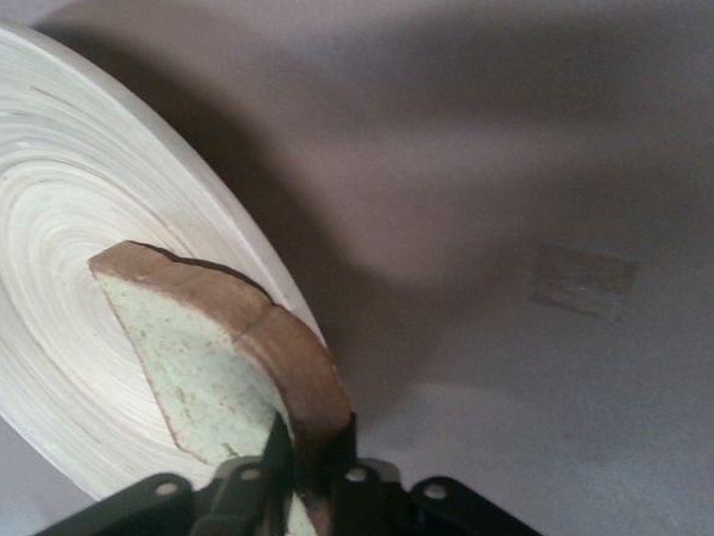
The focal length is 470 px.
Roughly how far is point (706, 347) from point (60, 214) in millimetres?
269

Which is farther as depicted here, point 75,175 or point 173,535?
point 75,175

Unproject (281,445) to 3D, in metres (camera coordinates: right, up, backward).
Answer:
(-0.022, -0.051, -0.135)

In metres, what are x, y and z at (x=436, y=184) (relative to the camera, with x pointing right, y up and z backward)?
(0.027, 0.028, -0.159)

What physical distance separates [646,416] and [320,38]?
17.2cm

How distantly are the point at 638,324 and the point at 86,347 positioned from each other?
28.3 centimetres

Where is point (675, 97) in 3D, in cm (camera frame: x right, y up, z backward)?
(8.2, 4.4, -12.2)

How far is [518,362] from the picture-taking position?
17.9cm

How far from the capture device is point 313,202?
18.3 cm

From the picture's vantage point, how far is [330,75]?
0.512 feet

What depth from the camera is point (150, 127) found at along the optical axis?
14.1 centimetres

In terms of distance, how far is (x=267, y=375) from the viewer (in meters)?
0.14

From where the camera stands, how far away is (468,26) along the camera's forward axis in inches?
5.25

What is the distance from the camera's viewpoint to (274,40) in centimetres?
15.8

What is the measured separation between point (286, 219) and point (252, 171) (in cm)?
2.3

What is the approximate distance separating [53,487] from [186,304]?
0.47m

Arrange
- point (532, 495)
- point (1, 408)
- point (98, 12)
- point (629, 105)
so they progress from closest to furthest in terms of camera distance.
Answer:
1. point (629, 105)
2. point (98, 12)
3. point (532, 495)
4. point (1, 408)

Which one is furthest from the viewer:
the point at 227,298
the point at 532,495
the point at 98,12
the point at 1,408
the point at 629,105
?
the point at 1,408

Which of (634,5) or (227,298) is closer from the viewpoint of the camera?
(634,5)

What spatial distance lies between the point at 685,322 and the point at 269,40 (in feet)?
0.53

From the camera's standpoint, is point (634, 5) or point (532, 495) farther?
point (532, 495)

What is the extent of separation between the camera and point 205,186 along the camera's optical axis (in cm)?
14.2

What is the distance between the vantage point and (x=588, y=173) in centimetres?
13.9
